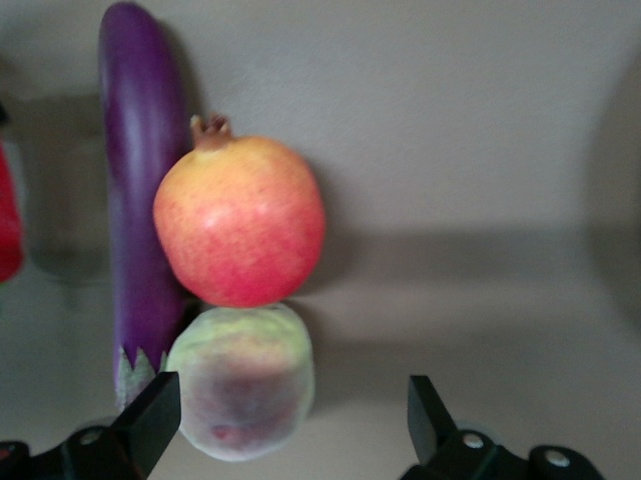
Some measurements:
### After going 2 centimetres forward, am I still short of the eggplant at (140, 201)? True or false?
True

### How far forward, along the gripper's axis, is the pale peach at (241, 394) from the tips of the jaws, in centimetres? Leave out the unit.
0.5

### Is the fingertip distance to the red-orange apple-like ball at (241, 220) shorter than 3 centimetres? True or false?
False

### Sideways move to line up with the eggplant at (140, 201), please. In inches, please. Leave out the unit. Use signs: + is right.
-3.1

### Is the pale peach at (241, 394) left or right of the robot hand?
left

